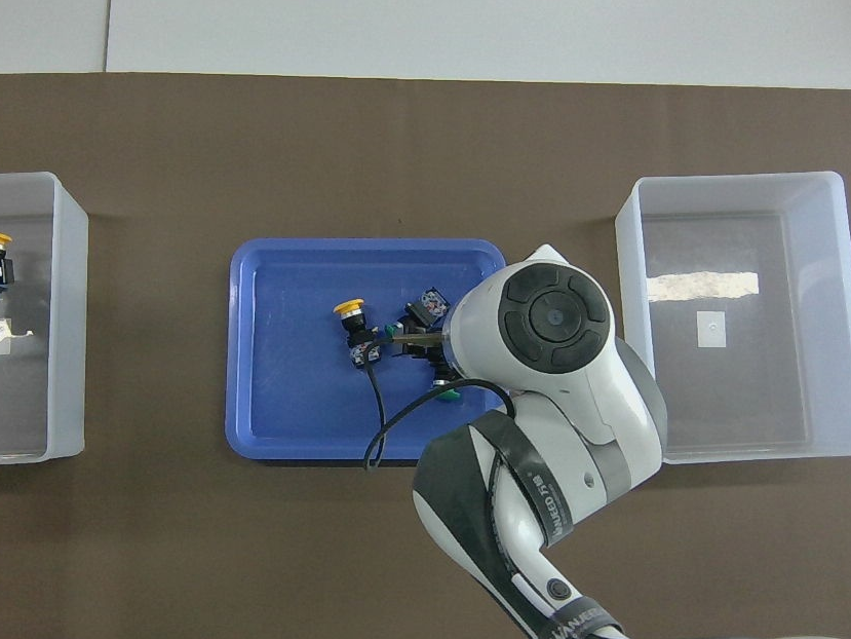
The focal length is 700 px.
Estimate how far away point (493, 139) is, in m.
0.922
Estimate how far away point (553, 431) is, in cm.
49.9
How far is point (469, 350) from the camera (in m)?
0.481
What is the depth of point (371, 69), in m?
0.934
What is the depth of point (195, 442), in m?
0.859
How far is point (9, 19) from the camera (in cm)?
94.3
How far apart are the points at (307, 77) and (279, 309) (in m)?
0.313
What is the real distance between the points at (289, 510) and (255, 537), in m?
0.053
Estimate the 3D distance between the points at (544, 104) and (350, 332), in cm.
40.0
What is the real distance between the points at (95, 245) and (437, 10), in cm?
54.7
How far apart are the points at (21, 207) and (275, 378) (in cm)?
38.9
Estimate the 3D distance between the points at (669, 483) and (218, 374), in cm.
57.2
